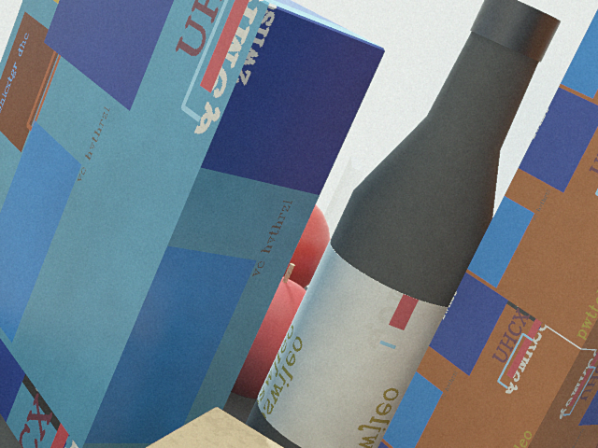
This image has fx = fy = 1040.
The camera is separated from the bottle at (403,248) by 0.39 m.
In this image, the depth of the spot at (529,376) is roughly 0.37 m.
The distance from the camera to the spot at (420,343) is 0.40 m.
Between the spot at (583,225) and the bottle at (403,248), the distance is 0.07 m.
